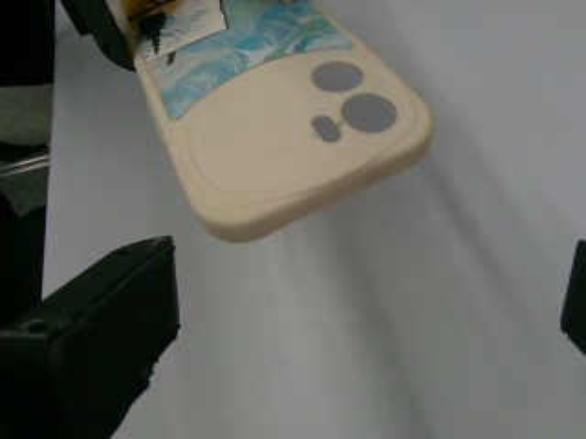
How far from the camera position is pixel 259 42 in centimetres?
14.6

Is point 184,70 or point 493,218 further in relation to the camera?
point 493,218

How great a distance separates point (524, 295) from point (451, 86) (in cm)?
16.1

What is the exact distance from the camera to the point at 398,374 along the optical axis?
19.4 cm

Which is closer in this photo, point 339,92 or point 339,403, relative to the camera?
point 339,92

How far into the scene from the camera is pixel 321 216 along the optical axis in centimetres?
24.5

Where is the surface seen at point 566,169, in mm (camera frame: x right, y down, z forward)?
(173, -32, 235)

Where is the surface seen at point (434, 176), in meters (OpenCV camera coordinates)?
(0.091, -0.027, 0.247)

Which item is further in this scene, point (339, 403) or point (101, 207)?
point (101, 207)

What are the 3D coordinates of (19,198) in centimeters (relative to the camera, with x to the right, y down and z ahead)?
(-76.3, -5.9, 118.4)

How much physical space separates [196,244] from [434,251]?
0.466 ft

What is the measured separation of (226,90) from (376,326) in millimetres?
139

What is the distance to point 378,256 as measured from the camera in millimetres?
226

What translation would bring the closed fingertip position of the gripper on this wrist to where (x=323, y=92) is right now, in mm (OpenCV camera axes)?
(-9, -47, 15)

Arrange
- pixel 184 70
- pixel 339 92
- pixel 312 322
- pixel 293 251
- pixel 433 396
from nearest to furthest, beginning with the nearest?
pixel 339 92
pixel 184 70
pixel 433 396
pixel 312 322
pixel 293 251

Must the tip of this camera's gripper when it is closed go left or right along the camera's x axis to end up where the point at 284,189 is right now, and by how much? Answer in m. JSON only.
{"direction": "left", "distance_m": 0.021}

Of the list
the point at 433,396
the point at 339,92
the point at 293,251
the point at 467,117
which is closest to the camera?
the point at 339,92

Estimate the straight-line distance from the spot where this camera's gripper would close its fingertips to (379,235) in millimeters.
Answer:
126

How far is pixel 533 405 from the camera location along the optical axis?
17.7cm

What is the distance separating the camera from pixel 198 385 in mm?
207

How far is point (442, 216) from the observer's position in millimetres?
232

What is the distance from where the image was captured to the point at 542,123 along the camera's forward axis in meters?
0.255

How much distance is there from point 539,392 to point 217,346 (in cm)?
16.2

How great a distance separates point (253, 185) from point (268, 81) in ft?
0.138

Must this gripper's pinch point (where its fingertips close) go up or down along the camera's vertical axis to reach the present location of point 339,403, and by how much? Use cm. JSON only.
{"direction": "down", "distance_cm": 8.3}

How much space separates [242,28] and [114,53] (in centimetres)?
5.3

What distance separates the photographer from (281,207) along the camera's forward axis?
0.109m
